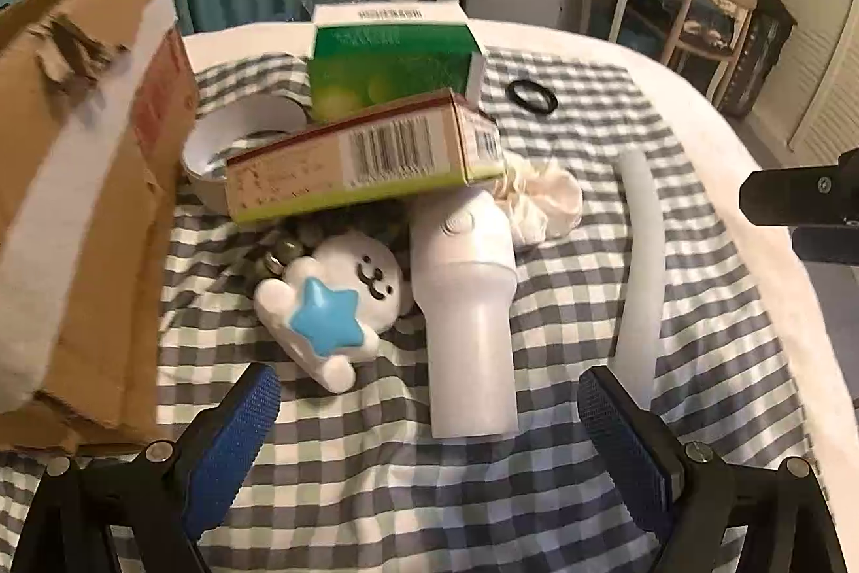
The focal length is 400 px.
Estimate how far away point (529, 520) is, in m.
0.127
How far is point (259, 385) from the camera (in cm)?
9.6
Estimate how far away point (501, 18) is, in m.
1.351
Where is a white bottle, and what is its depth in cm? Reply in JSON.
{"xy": [463, 260], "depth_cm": 14.4}
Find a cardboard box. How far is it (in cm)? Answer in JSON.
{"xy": [427, 142], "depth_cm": 12.0}
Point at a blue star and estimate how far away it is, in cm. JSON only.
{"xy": [325, 319], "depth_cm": 13.5}
